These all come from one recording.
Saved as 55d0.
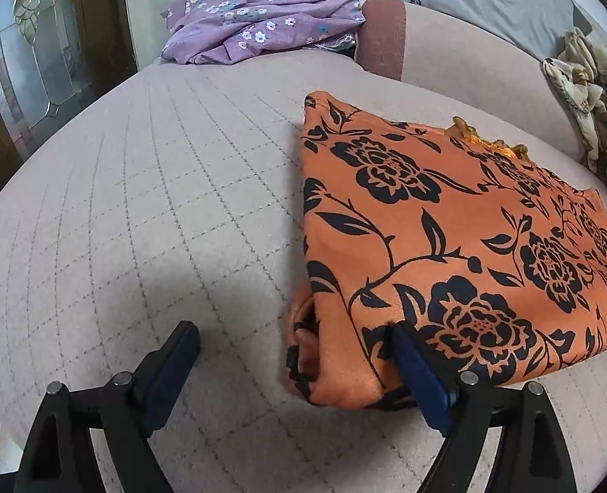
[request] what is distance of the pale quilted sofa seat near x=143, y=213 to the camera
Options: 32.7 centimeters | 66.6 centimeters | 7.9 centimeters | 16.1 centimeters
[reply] 16.1 centimeters
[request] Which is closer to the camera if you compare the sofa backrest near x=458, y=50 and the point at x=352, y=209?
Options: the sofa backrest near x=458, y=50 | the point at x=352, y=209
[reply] the point at x=352, y=209
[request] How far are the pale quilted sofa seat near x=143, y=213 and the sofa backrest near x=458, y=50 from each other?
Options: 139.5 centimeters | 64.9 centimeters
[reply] 64.9 centimeters
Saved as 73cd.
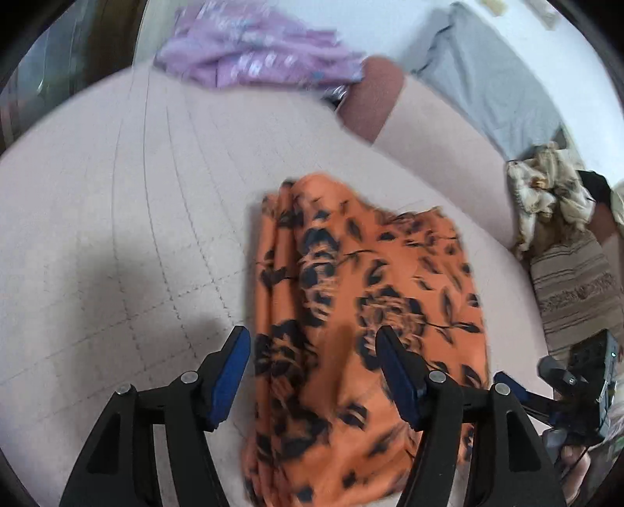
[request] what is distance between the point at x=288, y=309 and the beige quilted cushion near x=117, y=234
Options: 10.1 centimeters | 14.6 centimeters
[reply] 14.6 centimeters
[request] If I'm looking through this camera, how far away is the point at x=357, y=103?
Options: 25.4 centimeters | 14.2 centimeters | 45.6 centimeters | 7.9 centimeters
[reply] 45.6 centimeters
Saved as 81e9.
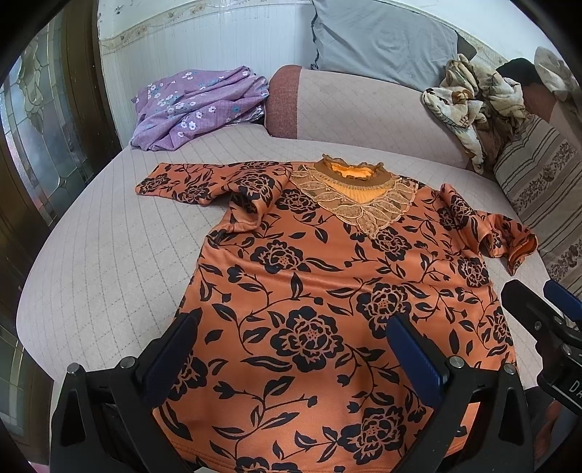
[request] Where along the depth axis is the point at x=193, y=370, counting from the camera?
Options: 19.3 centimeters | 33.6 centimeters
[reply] 19.3 centimeters
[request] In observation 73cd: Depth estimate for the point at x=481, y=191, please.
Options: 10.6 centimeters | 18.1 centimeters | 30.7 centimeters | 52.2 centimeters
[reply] 52.2 centimeters
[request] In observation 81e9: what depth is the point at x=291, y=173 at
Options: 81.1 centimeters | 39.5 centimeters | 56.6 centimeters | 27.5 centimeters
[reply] 39.5 centimeters
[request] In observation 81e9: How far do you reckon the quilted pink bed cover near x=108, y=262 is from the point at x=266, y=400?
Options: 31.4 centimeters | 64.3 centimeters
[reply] 31.4 centimeters
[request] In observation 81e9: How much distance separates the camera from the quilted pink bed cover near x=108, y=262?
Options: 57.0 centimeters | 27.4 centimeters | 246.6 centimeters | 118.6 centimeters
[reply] 27.4 centimeters
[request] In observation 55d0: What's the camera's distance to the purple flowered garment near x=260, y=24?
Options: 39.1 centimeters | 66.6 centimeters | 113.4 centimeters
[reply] 39.1 centimeters
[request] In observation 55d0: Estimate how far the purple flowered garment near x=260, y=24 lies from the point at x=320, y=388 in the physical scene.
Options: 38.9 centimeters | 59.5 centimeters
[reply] 59.5 centimeters
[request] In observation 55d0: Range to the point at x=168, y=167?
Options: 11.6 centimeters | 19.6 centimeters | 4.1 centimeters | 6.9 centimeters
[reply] 19.6 centimeters
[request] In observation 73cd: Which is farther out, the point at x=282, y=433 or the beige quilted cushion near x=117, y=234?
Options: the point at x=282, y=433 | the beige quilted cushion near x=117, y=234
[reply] the beige quilted cushion near x=117, y=234
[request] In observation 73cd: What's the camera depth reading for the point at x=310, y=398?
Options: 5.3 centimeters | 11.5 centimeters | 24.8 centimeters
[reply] 11.5 centimeters
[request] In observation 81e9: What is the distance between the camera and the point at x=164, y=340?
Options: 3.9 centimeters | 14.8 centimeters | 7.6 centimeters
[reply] 7.6 centimeters
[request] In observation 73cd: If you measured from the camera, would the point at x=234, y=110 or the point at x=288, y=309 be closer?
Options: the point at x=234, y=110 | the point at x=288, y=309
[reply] the point at x=288, y=309
